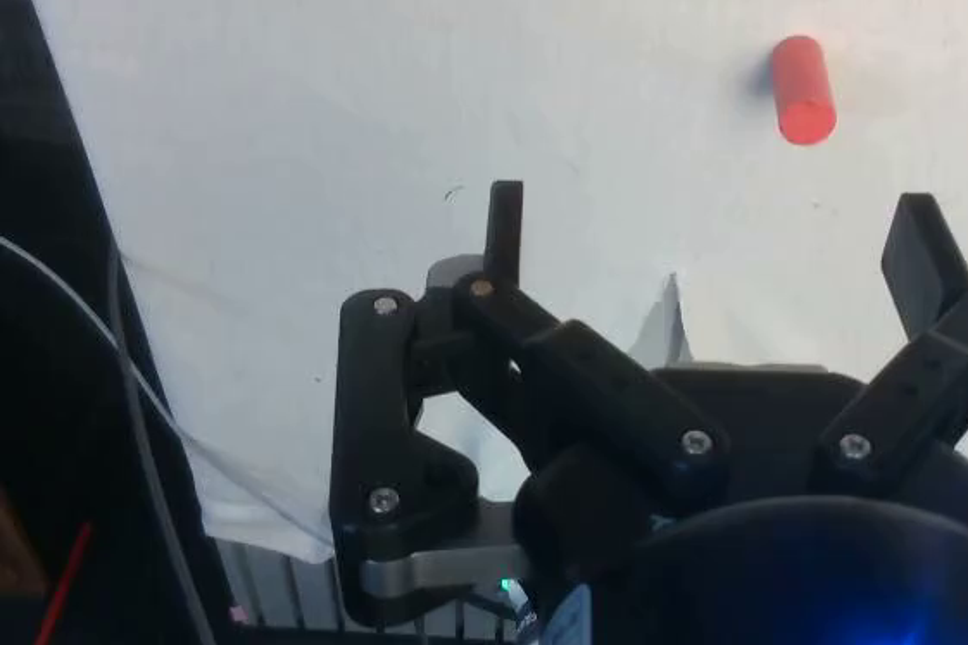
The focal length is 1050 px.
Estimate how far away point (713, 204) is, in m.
0.647
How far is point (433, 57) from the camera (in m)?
0.584
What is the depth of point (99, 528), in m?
1.286
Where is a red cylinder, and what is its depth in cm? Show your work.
Pixel: (803, 102)
Edge pixels: (775, 94), (828, 86)
Span in the image = √((828 − 775)² + (94 − 86)²) = 54 px
Physical span ≈ 2.6 cm
Depth = focal length × physical span / span in the image = 1050 × 2.6 / 54 = 50.6 cm
